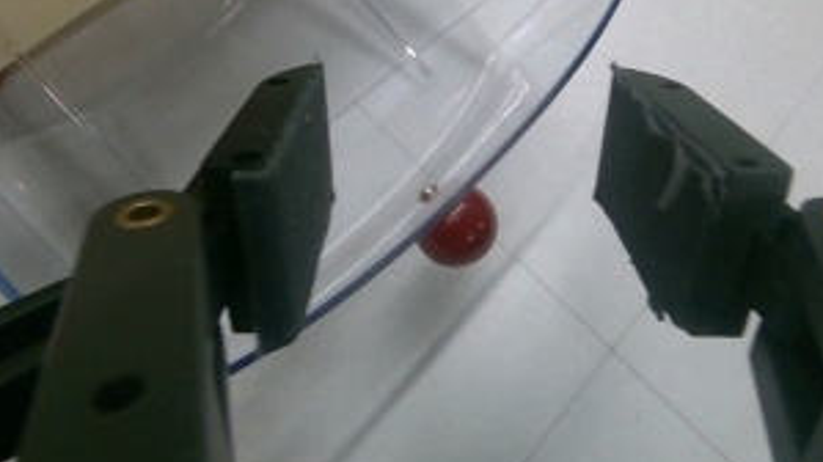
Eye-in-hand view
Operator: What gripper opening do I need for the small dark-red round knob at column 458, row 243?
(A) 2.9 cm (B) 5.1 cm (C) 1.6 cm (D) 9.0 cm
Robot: C
